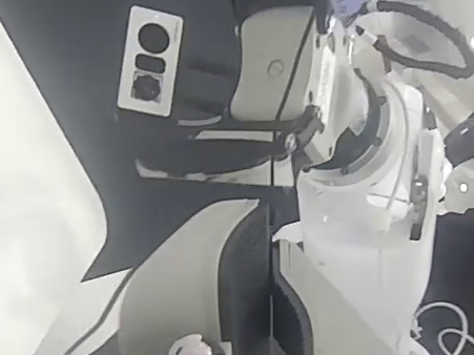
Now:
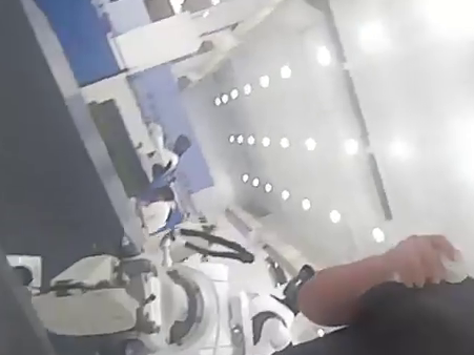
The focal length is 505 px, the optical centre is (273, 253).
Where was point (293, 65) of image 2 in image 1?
out of view
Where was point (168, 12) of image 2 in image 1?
out of view
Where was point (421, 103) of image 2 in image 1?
out of view
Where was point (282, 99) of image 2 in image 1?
out of view
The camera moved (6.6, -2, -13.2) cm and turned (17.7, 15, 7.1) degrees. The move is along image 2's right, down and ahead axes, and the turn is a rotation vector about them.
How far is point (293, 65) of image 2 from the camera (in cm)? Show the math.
In image 1: out of view, so can't triangulate
Depth by eye ≈ 707.7 cm
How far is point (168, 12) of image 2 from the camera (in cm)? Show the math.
In image 1: out of view, so can't triangulate
Depth by eye ≈ 668.9 cm
